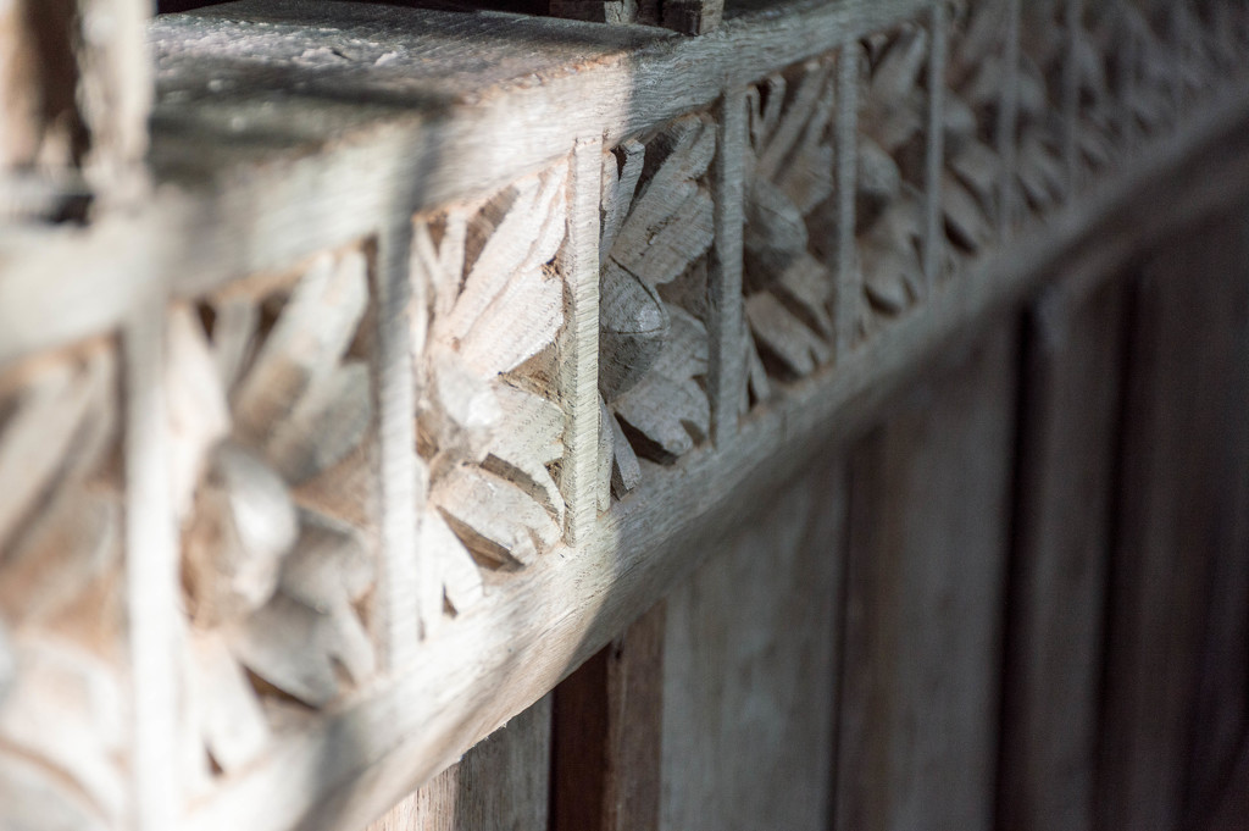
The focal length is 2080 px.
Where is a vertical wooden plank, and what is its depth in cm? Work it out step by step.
Pixel: (397, 454)
Endpoints: (393, 228), (404, 664)
Span in pixels = √((404 − 393)² + (664 − 228)²) = 436 px
True span ≈ 11.3 cm
Depth = focal length × true span ÷ span in pixels = 2080 × 11.3 ÷ 436 = 53.9 cm
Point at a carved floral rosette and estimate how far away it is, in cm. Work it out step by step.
Pixel: (272, 503)
Endpoints: (254, 758), (288, 273)
Span in pixels = √((288 − 254)² + (758 − 273)²) = 486 px
True span ≈ 11.8 cm
Depth = focal length × true span ÷ span in pixels = 2080 × 11.8 ÷ 486 = 50.5 cm
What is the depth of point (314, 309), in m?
0.50
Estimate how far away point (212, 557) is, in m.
0.49
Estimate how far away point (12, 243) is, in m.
0.42
